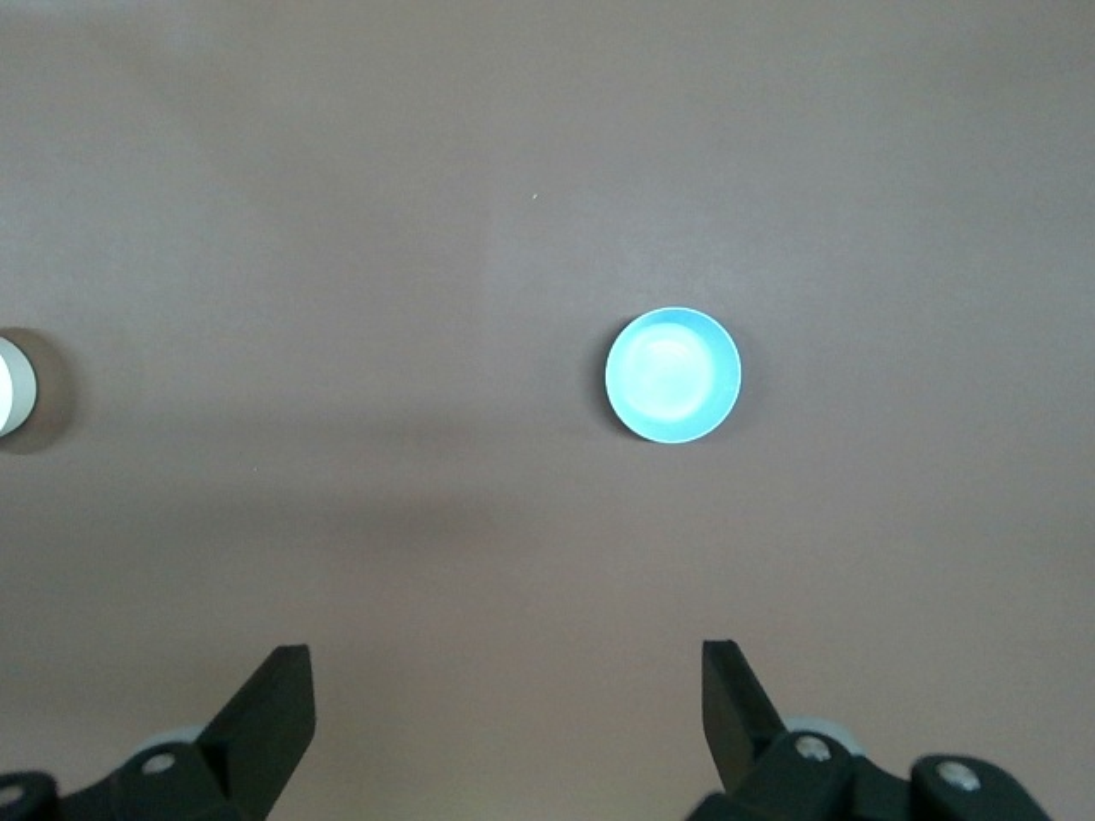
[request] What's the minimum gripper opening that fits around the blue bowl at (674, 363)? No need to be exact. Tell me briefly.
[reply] roughly 5 inches
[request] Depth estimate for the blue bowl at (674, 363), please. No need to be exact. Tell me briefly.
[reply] It's roughly 25 inches from the lens.
